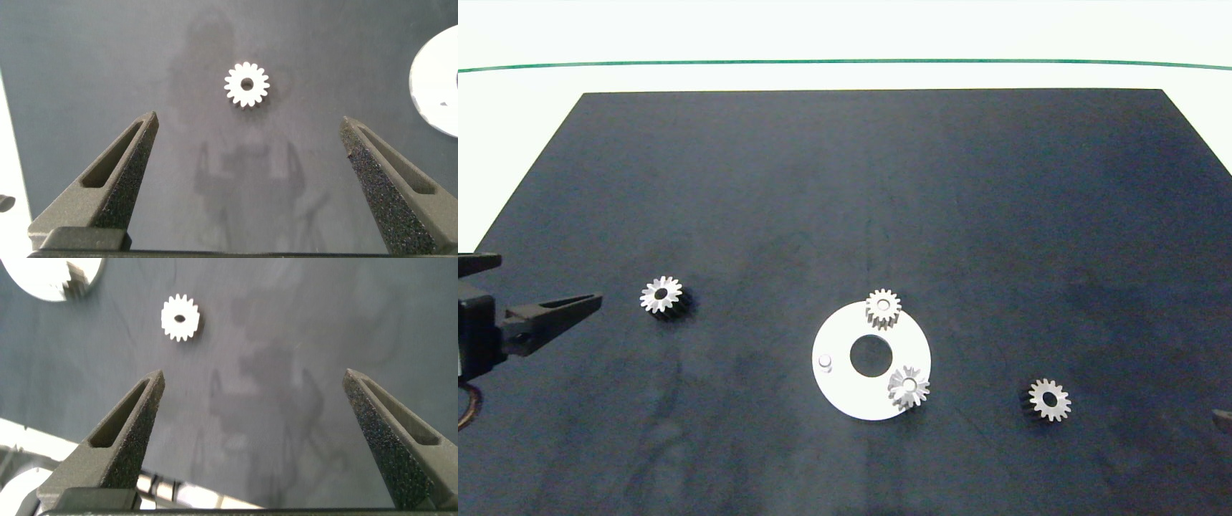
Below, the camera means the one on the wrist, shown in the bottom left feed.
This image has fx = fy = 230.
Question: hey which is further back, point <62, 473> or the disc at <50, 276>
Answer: the disc at <50, 276>

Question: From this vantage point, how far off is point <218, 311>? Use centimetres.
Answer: 26.9 cm

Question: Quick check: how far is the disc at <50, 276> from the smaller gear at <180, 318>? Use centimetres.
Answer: 14.8 cm

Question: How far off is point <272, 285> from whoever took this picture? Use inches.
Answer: 10.1 in

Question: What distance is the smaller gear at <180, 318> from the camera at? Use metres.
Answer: 0.261 m

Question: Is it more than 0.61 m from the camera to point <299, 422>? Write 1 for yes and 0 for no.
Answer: 0

